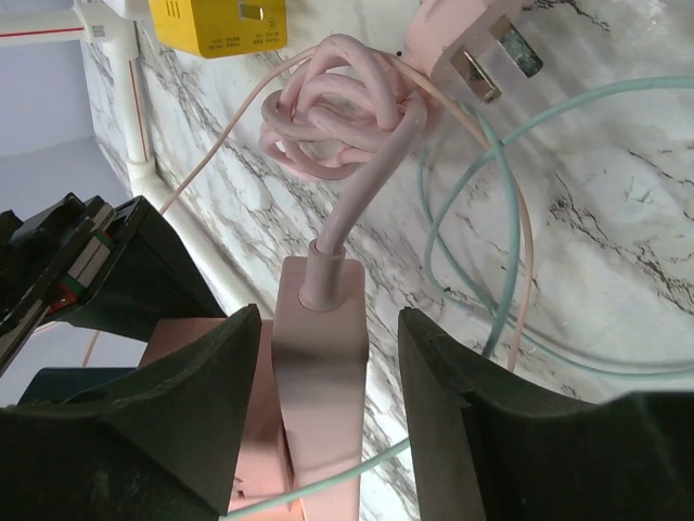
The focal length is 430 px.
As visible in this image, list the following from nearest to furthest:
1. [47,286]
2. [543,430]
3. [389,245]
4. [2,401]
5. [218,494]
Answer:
[543,430] → [218,494] → [47,286] → [389,245] → [2,401]

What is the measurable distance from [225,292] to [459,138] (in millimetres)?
335

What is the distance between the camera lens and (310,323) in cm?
11.9

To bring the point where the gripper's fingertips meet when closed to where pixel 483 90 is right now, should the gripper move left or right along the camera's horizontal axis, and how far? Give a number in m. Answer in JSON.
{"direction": "right", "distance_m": 0.050}

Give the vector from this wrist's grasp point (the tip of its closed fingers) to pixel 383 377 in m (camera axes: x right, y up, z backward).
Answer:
(0.033, -0.070, -0.190)

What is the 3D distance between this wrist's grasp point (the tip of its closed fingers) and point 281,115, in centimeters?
9.1

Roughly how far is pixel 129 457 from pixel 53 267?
0.092 meters

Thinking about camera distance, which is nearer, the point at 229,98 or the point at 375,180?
the point at 375,180

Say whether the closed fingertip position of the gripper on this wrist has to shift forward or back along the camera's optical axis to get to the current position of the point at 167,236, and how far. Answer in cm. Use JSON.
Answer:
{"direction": "forward", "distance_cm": 2.9}

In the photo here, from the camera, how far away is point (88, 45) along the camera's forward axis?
22.53 inches

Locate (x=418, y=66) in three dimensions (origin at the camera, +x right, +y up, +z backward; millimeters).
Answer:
(23, 66, -141)

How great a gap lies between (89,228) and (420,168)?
0.156 meters

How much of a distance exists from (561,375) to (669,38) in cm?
14.8

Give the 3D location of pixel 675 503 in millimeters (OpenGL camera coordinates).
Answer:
(24, -18, -32)

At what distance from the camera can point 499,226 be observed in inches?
8.01

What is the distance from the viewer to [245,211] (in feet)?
1.334

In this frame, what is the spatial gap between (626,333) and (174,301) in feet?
0.632

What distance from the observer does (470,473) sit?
69 mm

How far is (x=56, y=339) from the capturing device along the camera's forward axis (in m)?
0.610

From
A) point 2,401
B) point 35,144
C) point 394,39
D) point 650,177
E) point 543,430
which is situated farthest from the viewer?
point 35,144

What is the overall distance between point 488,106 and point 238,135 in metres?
0.238

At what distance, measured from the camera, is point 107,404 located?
6.9 centimetres

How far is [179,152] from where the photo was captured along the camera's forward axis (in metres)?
0.475

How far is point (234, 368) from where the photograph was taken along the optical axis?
116 millimetres

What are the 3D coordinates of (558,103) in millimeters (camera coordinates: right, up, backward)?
(80, 62, -162)

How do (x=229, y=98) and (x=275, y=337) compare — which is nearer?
(x=275, y=337)

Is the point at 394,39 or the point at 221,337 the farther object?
the point at 394,39
